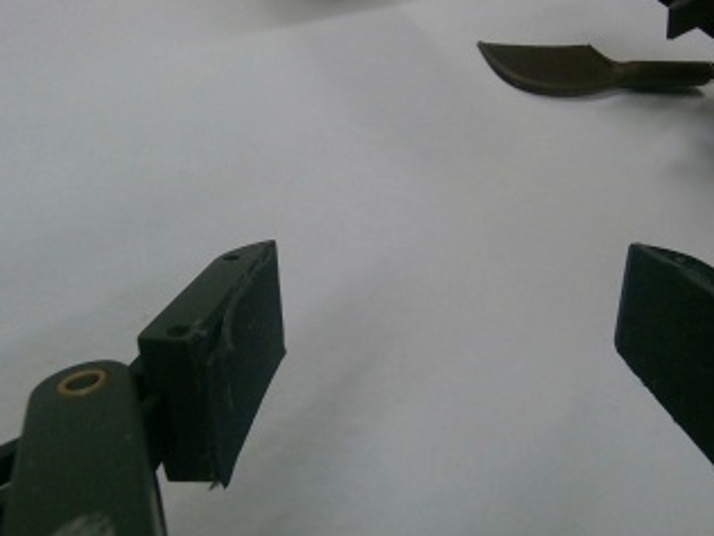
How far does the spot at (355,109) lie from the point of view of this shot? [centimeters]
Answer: ~24.0 centimeters.
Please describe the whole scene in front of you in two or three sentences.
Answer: Two dark gripper jaws stand open on either side of the view, above a plain whitish surface. A dark knife-shaped object lies near the top right, with part of another dark, angular object in the corner above it. The area between the jaws is empty.
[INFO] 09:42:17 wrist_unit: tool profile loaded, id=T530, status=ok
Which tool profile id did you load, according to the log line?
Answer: The log line gives the tool profile id as T530.
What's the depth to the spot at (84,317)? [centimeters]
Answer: ~15.1 centimeters.
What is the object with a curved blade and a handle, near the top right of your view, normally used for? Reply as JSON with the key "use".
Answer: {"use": "cutting"}
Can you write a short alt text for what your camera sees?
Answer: Open dark gripper jaws over a pale surface, with a dark knife-shaped object near the top right.
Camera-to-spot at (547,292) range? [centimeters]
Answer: ~20.7 centimeters.
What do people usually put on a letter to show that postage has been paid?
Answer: A postage stamp
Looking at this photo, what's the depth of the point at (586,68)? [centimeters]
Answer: ~32.7 centimeters.
